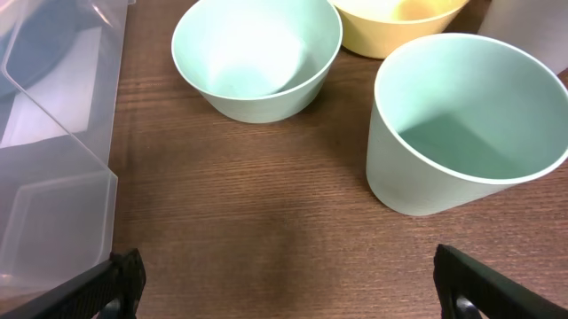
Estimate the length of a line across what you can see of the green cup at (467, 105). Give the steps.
True size: about 7.7 cm
Edge pixels: (467, 35), (467, 201)
Size in the image = 201 - 35 = 166 px
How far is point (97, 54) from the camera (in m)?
0.240
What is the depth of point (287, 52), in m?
0.247
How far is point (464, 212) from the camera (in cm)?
18.0
